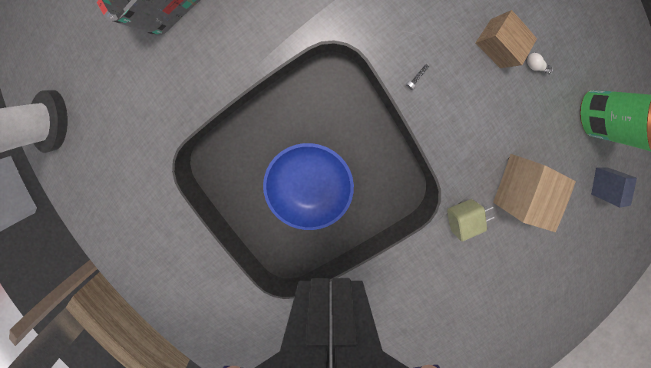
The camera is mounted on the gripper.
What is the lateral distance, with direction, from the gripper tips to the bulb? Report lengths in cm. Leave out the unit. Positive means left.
-23.4
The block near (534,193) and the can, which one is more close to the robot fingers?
block
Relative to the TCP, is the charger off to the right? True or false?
True.
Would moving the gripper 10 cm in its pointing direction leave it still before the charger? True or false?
True.
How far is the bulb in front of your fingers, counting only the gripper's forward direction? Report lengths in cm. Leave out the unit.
17.9
